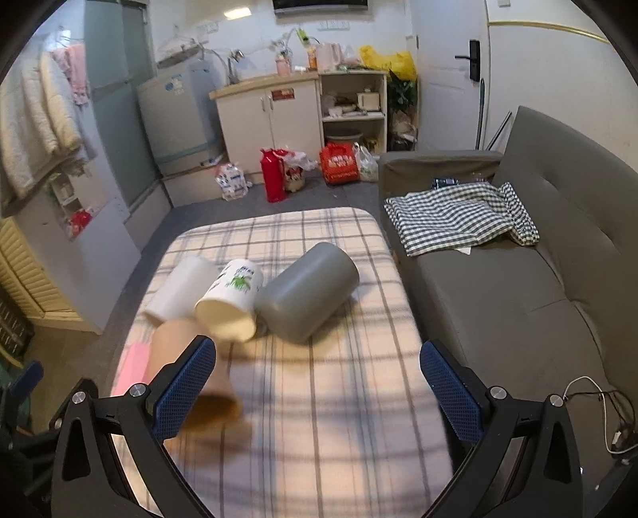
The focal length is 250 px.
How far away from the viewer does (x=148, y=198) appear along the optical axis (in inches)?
55.92

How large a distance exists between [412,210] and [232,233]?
0.577 meters

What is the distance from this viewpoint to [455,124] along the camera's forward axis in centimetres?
114.8

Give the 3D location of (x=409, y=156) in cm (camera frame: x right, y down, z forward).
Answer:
(34.3, -42.1, 81.7)

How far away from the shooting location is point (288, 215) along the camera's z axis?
0.453 meters

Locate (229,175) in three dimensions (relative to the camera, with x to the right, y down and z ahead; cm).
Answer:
(-63.1, -65.2, 157.3)

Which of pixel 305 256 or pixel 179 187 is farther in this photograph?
pixel 179 187

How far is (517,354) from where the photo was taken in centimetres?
38.8

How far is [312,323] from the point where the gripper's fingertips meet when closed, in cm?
11.6

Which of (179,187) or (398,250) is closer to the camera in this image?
(398,250)

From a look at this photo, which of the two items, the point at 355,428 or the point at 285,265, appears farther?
the point at 285,265

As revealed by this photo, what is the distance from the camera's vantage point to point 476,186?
0.717m

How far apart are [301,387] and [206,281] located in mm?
164

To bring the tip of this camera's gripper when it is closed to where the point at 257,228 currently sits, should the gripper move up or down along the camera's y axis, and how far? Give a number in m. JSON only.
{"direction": "up", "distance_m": 0.108}

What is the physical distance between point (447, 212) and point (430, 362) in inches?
29.61

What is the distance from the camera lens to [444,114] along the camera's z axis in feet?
4.029

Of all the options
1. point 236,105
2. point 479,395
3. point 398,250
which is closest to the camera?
point 479,395

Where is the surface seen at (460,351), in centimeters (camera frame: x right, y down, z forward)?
(29.9, 17.7, 43.6)

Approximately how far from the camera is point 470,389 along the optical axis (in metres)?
0.065

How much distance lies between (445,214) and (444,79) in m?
1.187

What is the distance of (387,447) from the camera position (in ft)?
0.567

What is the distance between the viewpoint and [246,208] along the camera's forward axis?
154.8 cm

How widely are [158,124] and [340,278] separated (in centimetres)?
185.6

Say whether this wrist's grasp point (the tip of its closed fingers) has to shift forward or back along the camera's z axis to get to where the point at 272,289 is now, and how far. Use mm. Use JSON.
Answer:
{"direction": "forward", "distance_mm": 110}

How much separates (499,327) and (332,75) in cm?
187.2

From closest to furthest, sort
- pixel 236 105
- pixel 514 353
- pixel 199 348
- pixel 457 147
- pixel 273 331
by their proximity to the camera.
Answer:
pixel 199 348, pixel 273 331, pixel 514 353, pixel 457 147, pixel 236 105

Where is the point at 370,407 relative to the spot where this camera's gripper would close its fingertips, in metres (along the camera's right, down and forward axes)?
(0.048, 0.097, 0.076)
